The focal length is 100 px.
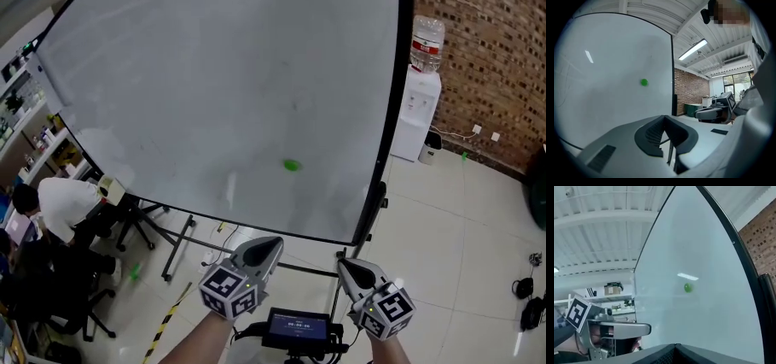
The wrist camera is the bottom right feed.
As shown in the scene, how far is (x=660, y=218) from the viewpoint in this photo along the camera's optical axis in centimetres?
71.0

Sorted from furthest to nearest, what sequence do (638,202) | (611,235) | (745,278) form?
(611,235) → (638,202) → (745,278)

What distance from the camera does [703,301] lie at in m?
0.308

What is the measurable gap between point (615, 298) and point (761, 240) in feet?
13.347

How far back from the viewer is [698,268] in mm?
342

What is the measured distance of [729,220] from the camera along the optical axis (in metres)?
0.240

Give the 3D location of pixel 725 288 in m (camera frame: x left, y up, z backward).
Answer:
(-0.162, -0.032, -0.239)

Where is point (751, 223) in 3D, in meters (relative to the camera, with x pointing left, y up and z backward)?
(-1.946, 1.310, -1.782)

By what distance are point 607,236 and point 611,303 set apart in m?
2.002

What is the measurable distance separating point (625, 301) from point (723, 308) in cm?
321.5

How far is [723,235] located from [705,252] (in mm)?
81

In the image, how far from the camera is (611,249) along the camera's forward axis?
2984 mm

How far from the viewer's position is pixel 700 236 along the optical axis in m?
0.344

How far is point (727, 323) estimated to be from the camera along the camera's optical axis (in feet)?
0.711

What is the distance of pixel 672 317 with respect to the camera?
479 millimetres

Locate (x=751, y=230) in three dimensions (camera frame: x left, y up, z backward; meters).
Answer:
(-1.929, 1.119, -1.790)

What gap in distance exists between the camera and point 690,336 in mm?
347

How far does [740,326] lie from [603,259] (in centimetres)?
393.2

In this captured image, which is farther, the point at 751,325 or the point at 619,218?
the point at 619,218

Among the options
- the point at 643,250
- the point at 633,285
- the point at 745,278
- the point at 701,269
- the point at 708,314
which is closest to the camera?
the point at 745,278

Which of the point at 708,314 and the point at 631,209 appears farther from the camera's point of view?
the point at 631,209

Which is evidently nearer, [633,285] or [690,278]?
[690,278]

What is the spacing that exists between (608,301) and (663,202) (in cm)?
318.9
